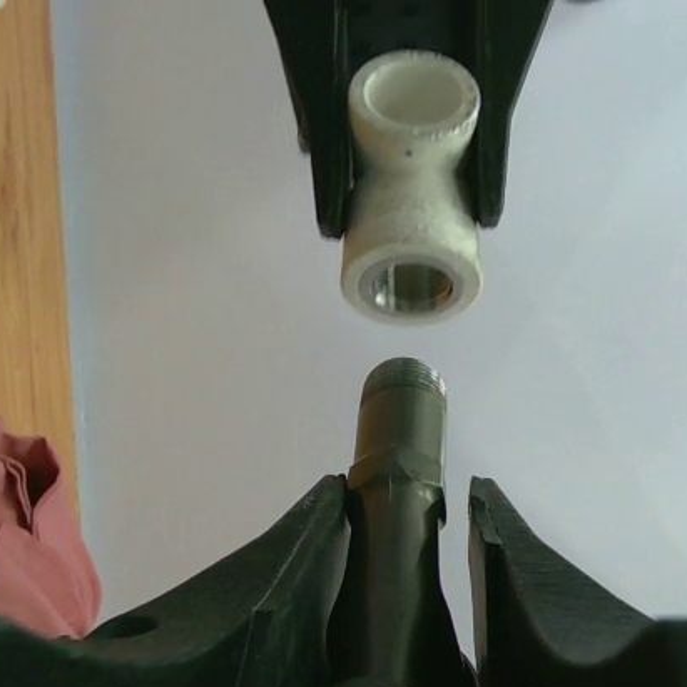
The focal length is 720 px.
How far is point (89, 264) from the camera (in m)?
0.771
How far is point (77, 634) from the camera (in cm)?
53.7
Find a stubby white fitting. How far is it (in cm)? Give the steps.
Position in the image: (412, 276)
Edges: (411, 50), (411, 321)
Apparent size = 321 - 50 = 271 px
Physical size ≈ 7.3 cm
Distance = focal length · physical size / apparent size = 720 · 7.3 / 271 = 19.4 cm
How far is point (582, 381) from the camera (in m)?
0.898
